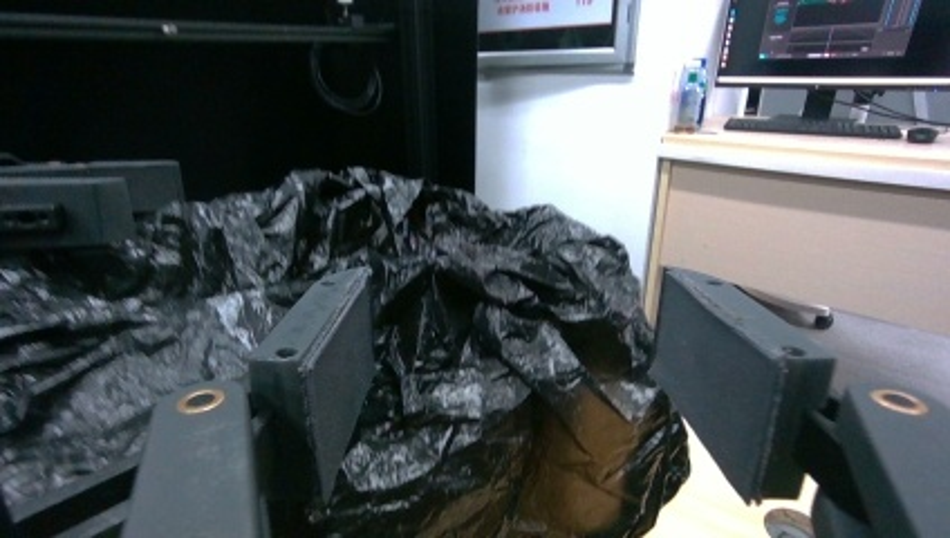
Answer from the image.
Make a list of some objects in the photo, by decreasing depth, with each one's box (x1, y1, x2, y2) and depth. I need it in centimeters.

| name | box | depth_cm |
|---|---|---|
| framed wall sign | [479, 0, 641, 72] | 158.9 |
| black keyboard | [724, 117, 903, 139] | 148.5 |
| computer monitor | [715, 0, 950, 119] | 141.8 |
| black computer mouse | [905, 128, 939, 143] | 122.5 |

